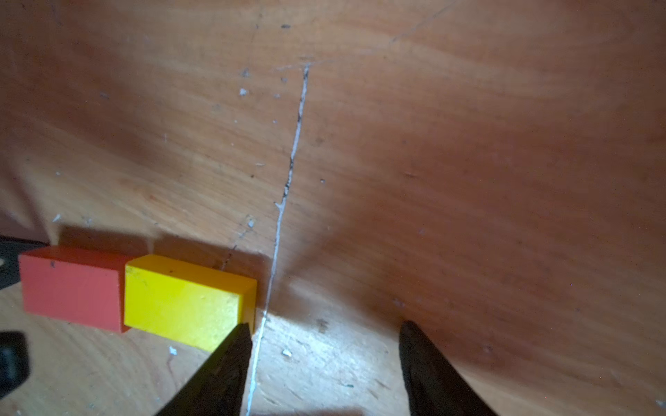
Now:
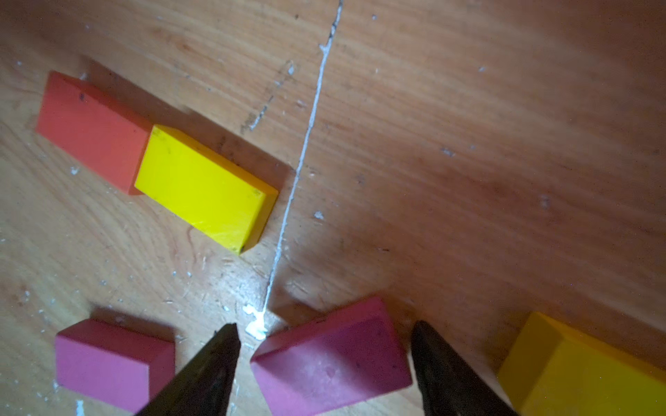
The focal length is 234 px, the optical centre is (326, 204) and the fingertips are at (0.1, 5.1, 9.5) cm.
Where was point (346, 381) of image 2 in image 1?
out of view
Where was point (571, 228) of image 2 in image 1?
[512, 373]
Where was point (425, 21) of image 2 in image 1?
[367, 187]
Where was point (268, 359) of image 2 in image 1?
out of view
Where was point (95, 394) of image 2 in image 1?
out of view
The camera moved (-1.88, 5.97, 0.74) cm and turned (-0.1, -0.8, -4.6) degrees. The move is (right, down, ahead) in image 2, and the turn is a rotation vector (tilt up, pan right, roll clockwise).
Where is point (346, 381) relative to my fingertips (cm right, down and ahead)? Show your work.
Same point in image 1: out of view, so can't triangulate
Depth by eye ≈ 9.1 cm
Right of the camera ≈ 0.8 cm
Down from the camera ≈ 6.5 cm
Offset = (right, down, depth) − fingertips = (0.8, 6.5, 9.1) − (0.1, 5.1, 9.5) = (0.7, 1.4, -0.4) cm
Between the fingers? maybe
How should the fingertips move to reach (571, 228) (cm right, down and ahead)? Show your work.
Same point in image 1: (512, 373)
Lens distortion: small
Corrected for the turn = (512, 373) rotated by (0.1, 0.8, 4.6) degrees = (503, 389)
Parallax in y = 389 − 228 = 161 px
Pixels from centre = 389 − 204 = 185 px
Depth = (focal length × move down − pixels from centre × move ahead) ÷ parallax = (234 × 5.97 − 185 × 0.74) ÷ 161 = (1396.98 − 136.9) ÷ 161 = 1260.08 ÷ 161 = 7.8 cm
Right of the camera = (x − centre x) × depth ÷ focal length = (571 − 326) × 7.8 ÷ 234 = 8.2 cm
Down from the camera = (y − centre y) × depth ÷ focal length = (228 − 204) × 7.8 ÷ 234 = 0.8 cm
Offset = (right, down, depth) − fingertips = (8.2, 0.8, 7.8) − (0.1, 5.1, 9.5) = (8.1, -4.3, -1.7) cm
Between the fingers? no
